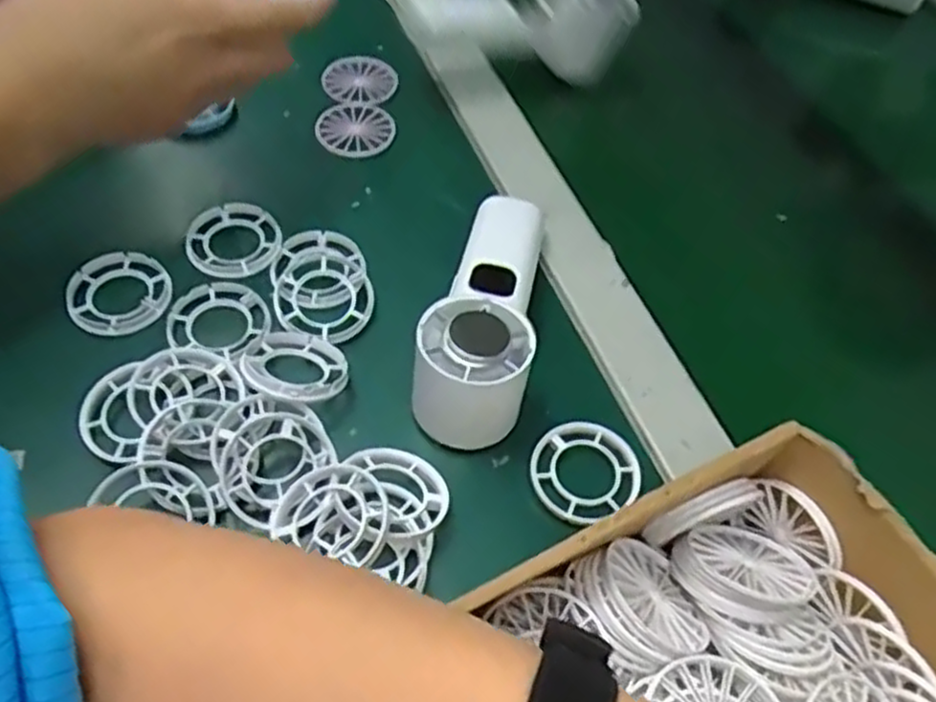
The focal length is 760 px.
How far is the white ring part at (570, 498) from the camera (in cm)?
36.7
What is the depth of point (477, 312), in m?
0.365
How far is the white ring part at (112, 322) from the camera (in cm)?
40.3
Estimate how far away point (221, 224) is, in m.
0.425
